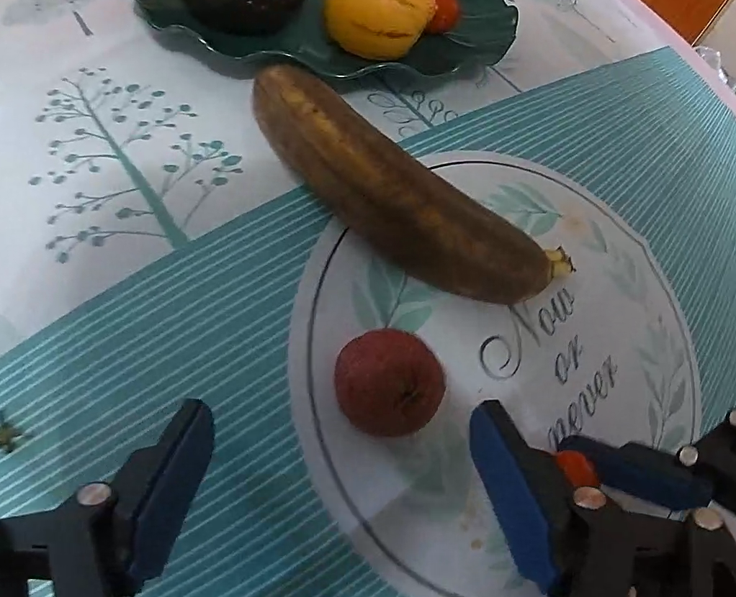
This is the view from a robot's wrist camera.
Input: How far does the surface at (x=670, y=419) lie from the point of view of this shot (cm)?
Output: 16.9 centimeters
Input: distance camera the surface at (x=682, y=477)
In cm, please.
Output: 10.8 centimeters
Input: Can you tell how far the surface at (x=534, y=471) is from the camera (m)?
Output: 0.086 meters
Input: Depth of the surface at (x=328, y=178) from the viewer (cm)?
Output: 14.4 centimeters
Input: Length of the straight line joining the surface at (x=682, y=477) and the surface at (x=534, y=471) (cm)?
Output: 7.2 centimeters
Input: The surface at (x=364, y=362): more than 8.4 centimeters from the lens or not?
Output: yes
